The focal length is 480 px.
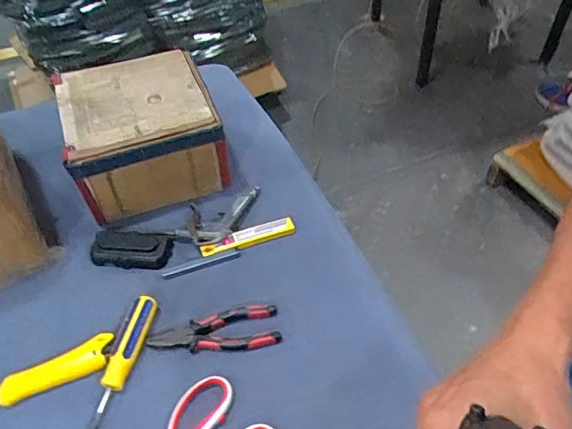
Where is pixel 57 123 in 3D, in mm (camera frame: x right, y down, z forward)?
(-394, -156, 835)

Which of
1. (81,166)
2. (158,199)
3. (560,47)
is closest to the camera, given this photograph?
(81,166)

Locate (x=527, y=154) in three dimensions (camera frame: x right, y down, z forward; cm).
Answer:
(83.7, -20.7, 167.9)

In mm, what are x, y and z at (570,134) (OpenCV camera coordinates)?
(864, -242, 1473)

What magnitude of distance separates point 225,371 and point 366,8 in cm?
257.2

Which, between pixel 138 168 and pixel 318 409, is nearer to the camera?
pixel 318 409

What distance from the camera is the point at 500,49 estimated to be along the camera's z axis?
213.4 centimetres

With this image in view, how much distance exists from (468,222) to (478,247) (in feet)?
0.34

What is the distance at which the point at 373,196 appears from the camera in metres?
1.75

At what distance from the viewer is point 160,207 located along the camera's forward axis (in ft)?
2.44

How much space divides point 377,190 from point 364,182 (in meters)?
0.05

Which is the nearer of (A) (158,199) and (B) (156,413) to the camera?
(B) (156,413)

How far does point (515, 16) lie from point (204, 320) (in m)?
1.85

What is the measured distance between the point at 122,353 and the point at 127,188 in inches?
9.51

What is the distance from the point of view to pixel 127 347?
563mm

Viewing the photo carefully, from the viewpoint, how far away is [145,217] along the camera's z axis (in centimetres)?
72.2

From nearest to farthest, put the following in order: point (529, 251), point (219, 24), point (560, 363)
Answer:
point (560, 363)
point (529, 251)
point (219, 24)

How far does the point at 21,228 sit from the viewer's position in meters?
0.62

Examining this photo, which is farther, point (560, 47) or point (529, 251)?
point (560, 47)

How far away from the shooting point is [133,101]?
70.7 cm

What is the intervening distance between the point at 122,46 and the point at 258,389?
168.6 cm

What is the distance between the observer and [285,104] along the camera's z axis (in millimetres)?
2064

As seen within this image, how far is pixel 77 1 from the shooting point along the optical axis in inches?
62.10
